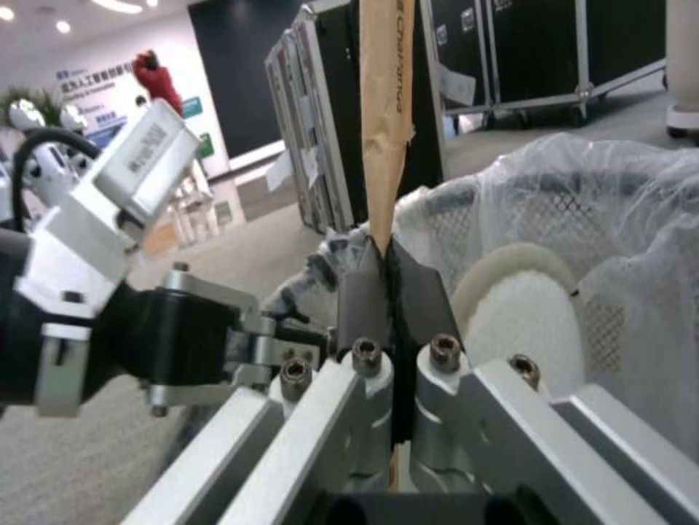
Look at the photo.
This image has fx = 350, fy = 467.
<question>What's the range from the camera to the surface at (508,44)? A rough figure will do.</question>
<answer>2.3 metres</answer>
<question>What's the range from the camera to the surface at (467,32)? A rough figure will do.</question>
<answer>2.6 metres</answer>
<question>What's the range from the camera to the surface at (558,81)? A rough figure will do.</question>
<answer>2.0 metres</answer>
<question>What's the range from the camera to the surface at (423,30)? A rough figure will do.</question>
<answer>1.3 metres</answer>
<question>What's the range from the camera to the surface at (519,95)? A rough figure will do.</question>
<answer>2.3 metres</answer>
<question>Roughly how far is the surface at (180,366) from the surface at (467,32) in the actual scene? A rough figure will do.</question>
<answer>3.0 metres</answer>
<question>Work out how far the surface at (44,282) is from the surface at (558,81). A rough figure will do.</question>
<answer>2.4 metres</answer>
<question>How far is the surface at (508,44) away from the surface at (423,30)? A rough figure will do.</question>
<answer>1.3 metres</answer>
